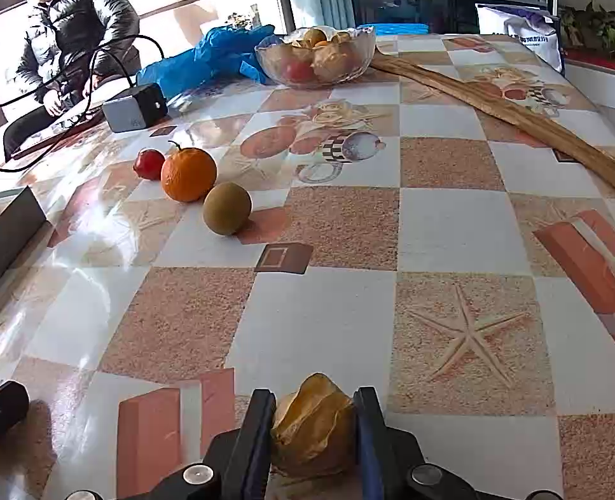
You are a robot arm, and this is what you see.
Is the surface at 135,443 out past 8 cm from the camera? Yes.
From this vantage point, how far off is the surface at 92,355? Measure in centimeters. Approximately 15.9 cm.
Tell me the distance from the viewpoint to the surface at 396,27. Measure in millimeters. Approximately 1199 mm.
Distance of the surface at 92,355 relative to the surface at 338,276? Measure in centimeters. Approximately 12.0 cm.
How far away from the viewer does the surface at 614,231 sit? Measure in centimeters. Approximately 16.2 cm.
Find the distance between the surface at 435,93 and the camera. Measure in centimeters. Approximately 32.0 cm.
